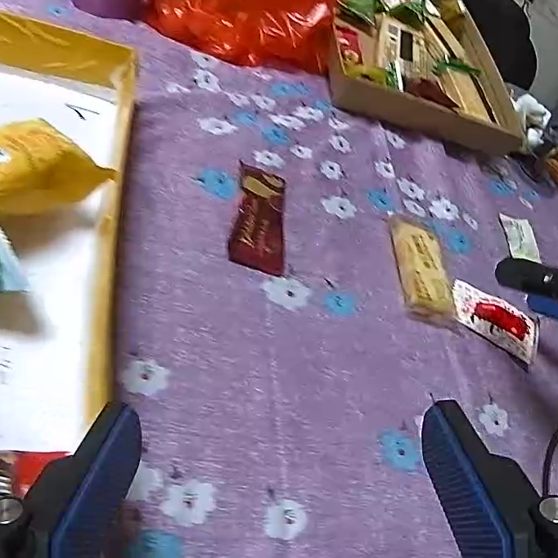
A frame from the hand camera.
What would you say the width of the red bar is in centimeters? A rough figure will do. Spell it out. Answer: three centimetres
